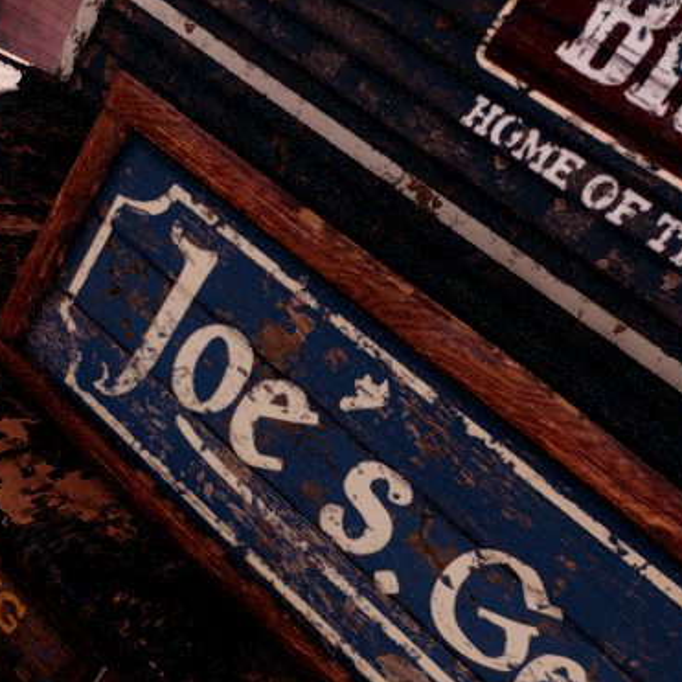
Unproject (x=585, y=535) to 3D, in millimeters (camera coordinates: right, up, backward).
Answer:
(502, -403, -1152)

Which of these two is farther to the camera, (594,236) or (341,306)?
(594,236)

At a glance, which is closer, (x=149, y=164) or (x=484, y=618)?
(x=484, y=618)

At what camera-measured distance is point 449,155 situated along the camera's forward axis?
335 centimetres

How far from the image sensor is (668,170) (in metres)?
2.95

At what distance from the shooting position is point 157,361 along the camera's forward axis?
5.16 ft

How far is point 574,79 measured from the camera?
123 inches

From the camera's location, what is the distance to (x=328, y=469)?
54.0 inches

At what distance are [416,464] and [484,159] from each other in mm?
2417

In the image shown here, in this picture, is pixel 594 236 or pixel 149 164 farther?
pixel 594 236

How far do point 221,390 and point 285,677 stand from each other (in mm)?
718

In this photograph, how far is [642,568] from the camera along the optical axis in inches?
43.6

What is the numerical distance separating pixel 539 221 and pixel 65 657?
2840mm

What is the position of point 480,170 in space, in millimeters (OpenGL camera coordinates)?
(750, 887, -3287)

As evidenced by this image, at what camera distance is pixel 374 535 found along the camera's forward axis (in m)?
1.32

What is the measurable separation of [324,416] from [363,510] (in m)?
0.24

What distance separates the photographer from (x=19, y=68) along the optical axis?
4275 millimetres

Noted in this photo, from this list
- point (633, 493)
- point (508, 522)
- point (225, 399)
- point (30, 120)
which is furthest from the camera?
point (30, 120)

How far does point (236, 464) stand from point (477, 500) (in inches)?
23.9

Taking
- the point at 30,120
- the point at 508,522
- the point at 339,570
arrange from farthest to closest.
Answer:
the point at 30,120
the point at 339,570
the point at 508,522

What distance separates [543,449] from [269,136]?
10.1 feet

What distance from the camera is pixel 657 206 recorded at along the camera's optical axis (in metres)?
2.96

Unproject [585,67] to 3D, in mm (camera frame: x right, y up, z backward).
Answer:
(1223, 1337, -3127)
